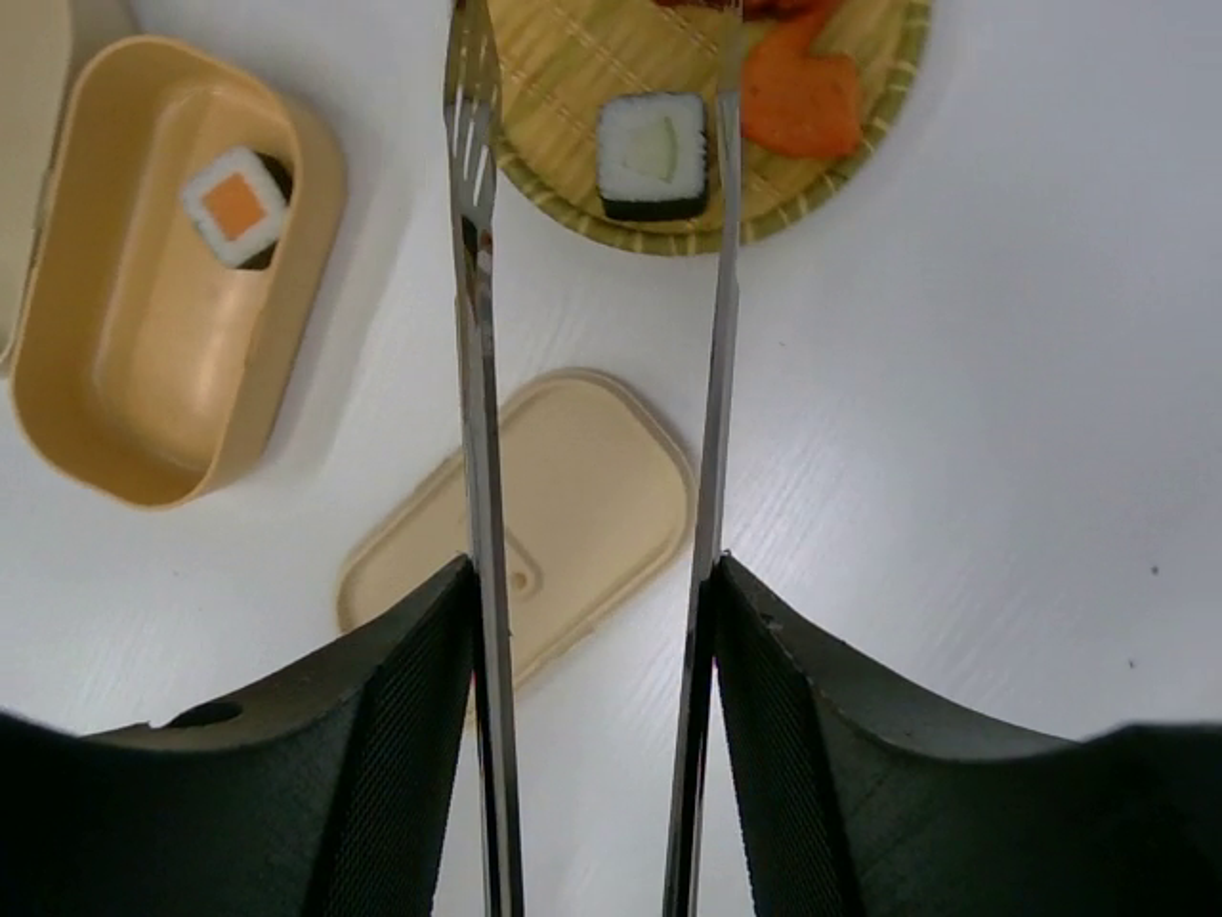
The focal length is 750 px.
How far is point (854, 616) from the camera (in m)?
0.334
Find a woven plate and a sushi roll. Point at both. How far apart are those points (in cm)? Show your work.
Woven plate: pixel (575, 56), depth ≈ 29.4 cm
Sushi roll: pixel (655, 132), depth ≈ 27.3 cm
Gap in the image plane ≈ 5.0 cm
Depth gap = 29.4 - 27.3 = 2.1 cm
Distance = √(gap in the image plane² + depth gap²) = √(5.0² + 2.1²) = 5.4 cm
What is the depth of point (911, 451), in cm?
31.7
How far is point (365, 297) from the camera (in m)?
0.337
